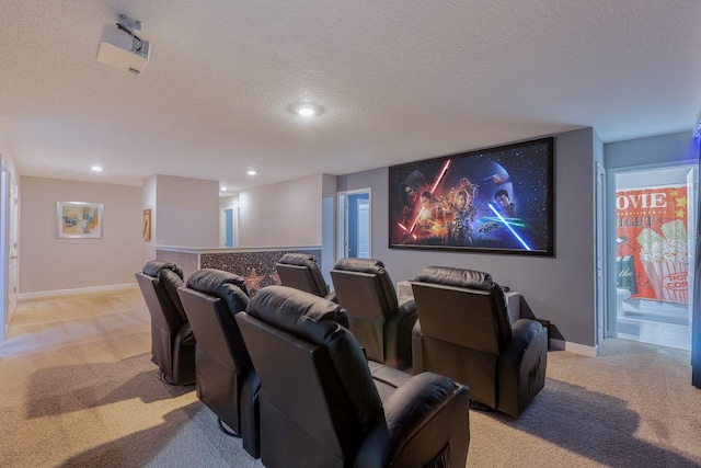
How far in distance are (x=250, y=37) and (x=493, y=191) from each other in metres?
3.47

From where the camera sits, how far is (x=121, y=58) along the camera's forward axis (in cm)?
189

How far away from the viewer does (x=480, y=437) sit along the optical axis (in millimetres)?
2107

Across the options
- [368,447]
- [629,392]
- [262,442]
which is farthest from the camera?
[629,392]

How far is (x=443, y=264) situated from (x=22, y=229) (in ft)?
26.4

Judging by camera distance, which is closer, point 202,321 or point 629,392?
point 202,321

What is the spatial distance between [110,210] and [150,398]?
6.56m

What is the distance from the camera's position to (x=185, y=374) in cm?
269

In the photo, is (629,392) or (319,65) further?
(629,392)

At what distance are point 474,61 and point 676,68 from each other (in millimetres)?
1431

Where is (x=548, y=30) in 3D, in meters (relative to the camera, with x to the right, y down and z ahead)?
(1.12, -1.16, 1.89)

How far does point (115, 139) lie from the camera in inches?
160

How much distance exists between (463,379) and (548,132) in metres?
2.92

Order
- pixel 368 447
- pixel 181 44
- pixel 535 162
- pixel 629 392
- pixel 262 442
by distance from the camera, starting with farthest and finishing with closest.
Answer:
pixel 535 162
pixel 629 392
pixel 181 44
pixel 262 442
pixel 368 447

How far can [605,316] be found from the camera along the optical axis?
13.6ft

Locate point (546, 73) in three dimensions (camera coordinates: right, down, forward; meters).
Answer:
(1.41, -1.15, 2.40)

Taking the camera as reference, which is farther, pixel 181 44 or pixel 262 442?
pixel 181 44

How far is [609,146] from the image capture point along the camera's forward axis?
4113 millimetres

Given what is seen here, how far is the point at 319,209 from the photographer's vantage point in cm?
649

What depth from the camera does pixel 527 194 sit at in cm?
404

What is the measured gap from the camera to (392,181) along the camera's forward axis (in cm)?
564

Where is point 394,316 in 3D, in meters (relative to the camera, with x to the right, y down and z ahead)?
(0.41, 0.77, 3.11)

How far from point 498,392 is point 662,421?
1.15 m
